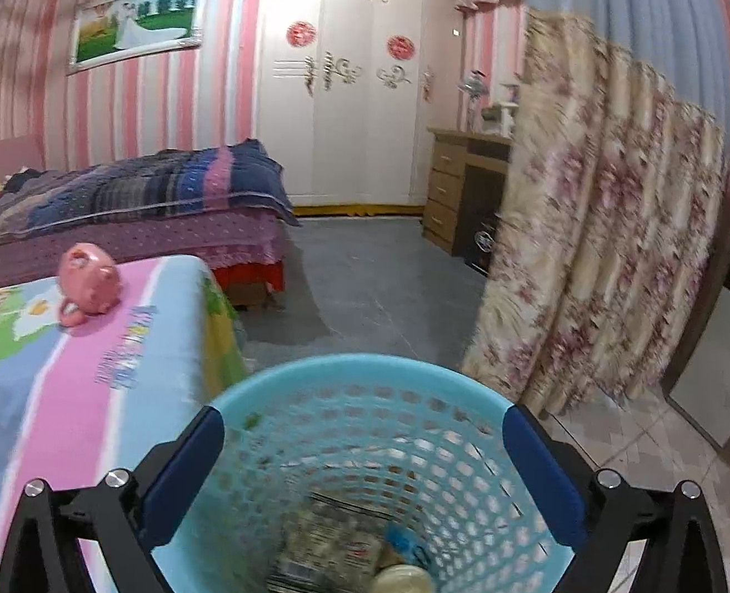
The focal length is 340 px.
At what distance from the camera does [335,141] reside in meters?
2.323

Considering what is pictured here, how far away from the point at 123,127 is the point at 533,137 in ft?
10.358

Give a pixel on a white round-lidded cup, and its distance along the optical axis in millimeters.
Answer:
(400, 591), 242 millimeters

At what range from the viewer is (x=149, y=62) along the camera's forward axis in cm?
197.1

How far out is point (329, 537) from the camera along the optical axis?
292 millimetres

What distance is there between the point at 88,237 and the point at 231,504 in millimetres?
1131

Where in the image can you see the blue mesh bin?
[471,441]

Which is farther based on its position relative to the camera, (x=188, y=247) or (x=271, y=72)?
(x=271, y=72)

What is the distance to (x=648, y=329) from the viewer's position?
725 mm

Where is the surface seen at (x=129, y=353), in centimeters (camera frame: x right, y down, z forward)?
(-22.3, 5.3, 26.6)

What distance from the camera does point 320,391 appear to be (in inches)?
10.73

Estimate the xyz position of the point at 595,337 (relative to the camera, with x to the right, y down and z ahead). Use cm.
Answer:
(55.7, 9.4, 68.7)

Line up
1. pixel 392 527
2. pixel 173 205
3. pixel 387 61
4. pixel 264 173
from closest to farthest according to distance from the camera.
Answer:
pixel 392 527 < pixel 173 205 < pixel 264 173 < pixel 387 61

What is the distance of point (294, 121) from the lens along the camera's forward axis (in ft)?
7.094

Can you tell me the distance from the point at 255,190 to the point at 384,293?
736 millimetres

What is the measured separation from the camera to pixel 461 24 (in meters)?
2.108

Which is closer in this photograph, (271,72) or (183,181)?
(183,181)

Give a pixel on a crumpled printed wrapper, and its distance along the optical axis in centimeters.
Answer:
(324,558), 27.0 centimeters

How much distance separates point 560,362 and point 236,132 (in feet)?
9.560

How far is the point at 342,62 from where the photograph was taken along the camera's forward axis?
205.1cm
